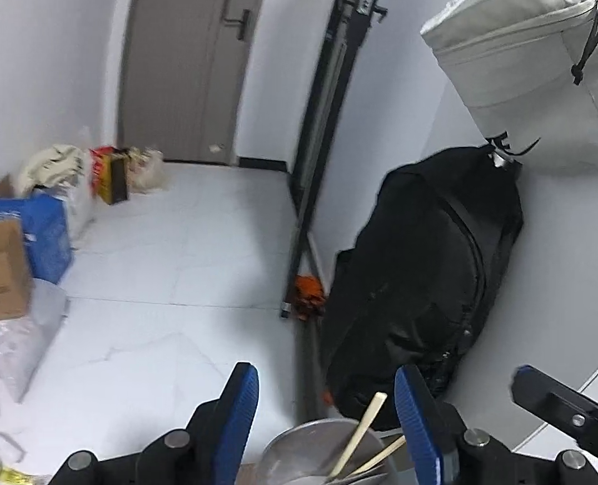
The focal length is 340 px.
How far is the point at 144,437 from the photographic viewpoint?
672 millimetres

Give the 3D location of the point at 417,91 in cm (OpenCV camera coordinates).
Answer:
(26.1, -35.4, 70.0)

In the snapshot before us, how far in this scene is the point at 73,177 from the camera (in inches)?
42.51

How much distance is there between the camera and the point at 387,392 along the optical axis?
1.457ft

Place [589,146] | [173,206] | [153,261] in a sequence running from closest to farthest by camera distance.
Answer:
[589,146] → [153,261] → [173,206]

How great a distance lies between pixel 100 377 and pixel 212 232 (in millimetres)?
860

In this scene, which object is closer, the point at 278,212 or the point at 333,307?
the point at 333,307

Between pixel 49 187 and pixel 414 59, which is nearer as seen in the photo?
pixel 414 59

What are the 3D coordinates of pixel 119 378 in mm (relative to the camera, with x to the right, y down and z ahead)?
(-505, 353, 798)

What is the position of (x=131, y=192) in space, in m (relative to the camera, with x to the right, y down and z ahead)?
(-0.914, -0.295, 1.710)

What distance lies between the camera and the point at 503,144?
0.937 ft

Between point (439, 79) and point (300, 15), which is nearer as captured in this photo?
point (439, 79)

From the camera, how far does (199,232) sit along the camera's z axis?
4.960 ft

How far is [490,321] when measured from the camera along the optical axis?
42.1 centimetres

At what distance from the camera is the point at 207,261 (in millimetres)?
1331

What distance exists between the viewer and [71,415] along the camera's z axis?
658 mm

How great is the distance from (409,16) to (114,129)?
6.502ft

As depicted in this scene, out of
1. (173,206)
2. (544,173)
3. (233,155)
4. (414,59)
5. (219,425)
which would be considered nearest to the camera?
(219,425)

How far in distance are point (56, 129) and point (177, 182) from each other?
0.81 metres

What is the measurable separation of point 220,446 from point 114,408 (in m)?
0.87

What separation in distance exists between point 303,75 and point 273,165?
662mm

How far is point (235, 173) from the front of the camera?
2.20 m

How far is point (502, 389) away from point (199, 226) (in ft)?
4.65
